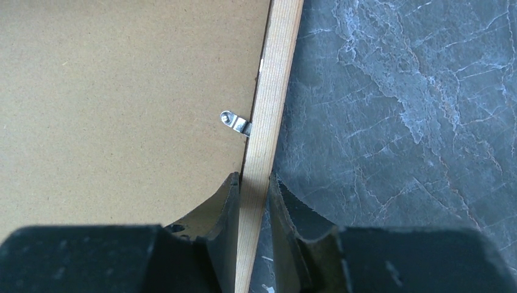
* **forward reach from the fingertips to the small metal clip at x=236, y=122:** 25 millimeters.
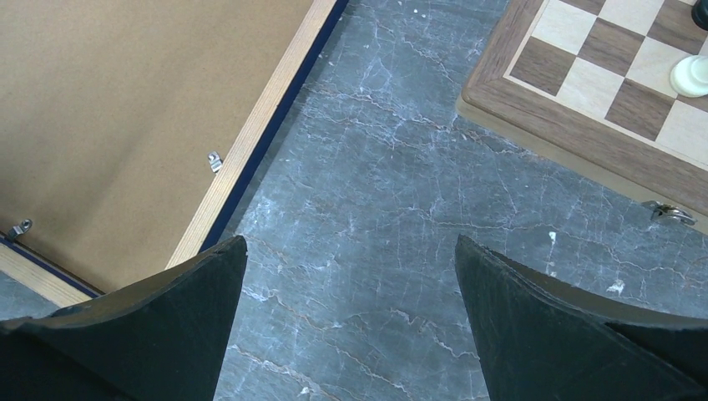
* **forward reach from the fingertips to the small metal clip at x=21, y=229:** 63 millimeters.
